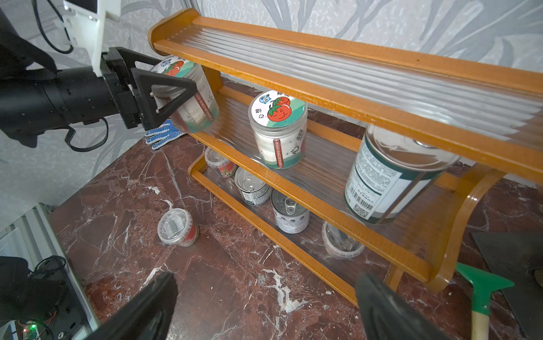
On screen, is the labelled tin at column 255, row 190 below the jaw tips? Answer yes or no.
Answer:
No.
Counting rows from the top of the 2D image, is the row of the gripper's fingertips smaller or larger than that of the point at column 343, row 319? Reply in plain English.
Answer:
The row number is smaller for the gripper's fingertips.
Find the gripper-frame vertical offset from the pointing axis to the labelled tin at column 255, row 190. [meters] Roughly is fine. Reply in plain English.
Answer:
The up/down move of the end effector in its own frame that lines it up with the labelled tin at column 255, row 190 is 0.12 meters down.
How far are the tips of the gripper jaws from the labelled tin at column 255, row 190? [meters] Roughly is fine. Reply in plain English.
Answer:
Distance from the claw tips to the labelled tin at column 255, row 190 is estimated at 0.30 meters.
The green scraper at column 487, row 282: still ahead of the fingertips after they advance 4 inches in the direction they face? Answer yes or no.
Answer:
Yes.
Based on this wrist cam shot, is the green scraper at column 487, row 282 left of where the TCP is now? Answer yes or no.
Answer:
No.
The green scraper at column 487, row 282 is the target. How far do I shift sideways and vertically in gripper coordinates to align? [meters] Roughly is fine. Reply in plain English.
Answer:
To center the green scraper at column 487, row 282 on the tool axis, the gripper moves 0.34 meters to the right and 0.18 meters down.
